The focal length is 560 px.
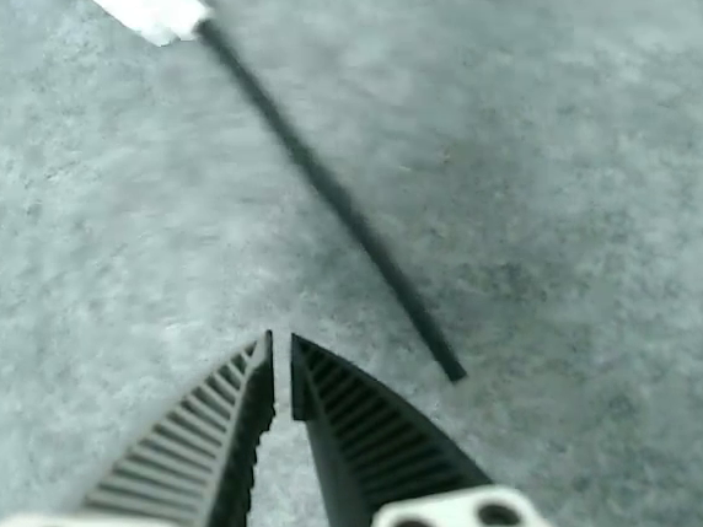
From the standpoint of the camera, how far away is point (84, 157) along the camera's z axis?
0.487ft

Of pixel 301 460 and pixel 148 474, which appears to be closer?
pixel 148 474

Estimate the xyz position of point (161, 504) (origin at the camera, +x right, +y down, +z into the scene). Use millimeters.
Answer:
(-26, 33, 77)

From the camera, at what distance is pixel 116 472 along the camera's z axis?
0.083 meters

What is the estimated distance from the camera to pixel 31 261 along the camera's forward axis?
153 millimetres

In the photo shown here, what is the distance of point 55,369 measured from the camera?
0.507 feet

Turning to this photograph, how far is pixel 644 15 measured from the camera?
0.125 metres

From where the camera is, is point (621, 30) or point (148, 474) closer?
point (148, 474)

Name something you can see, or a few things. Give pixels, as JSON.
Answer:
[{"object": "black cord", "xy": [327, 189]}]

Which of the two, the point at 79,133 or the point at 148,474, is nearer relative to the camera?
the point at 148,474

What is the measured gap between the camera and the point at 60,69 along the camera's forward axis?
0.147 meters

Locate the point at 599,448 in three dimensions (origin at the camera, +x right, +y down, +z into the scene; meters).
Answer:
(0.058, 0.044, 0.136)

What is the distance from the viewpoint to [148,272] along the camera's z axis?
148mm

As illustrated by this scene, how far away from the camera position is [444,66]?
132 mm

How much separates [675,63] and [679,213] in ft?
0.108

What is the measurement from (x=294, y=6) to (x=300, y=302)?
2.85 inches

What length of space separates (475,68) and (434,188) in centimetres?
2.9

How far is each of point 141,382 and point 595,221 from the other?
0.122 m
